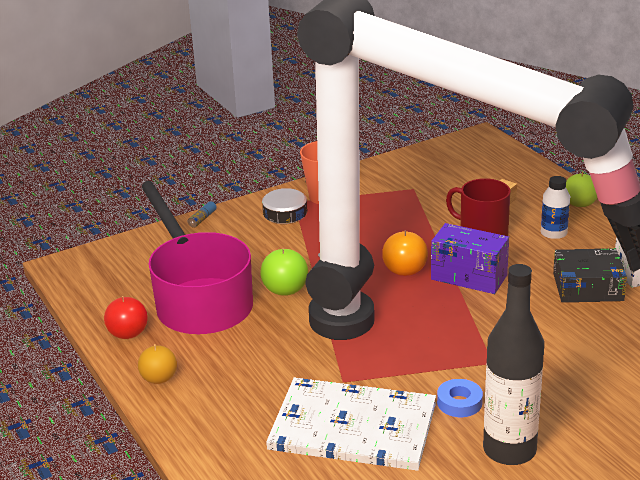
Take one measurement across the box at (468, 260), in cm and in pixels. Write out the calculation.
True span: about 9.9 cm
Edges: (463, 286), (475, 229)
Apparent span = sqrt((475 - 463)^2 + (286 - 229)^2) = 58 px
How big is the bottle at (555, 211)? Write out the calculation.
True span: about 11.6 cm
Edges: (553, 238), (558, 176)
Apparent span = sqrt((558 - 553)^2 + (238 - 176)^2) = 62 px
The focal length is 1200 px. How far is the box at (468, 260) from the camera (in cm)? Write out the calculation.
Distance from the camera = focal length * true span / apparent span = 1200 * 9.9 / 58 = 204.8 cm
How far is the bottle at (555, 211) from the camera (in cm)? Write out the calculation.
Distance from the camera = focal length * true span / apparent span = 1200 * 11.6 / 62 = 224.5 cm
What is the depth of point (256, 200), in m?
2.35
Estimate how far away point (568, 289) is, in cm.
199.4
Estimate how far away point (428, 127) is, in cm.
415.7
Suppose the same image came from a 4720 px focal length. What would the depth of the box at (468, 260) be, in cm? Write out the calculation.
Distance from the camera = focal length * true span / apparent span = 4720 * 9.9 / 58 = 805.7 cm
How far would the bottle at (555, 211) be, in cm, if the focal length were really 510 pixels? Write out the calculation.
Distance from the camera = focal length * true span / apparent span = 510 * 11.6 / 62 = 95.4 cm
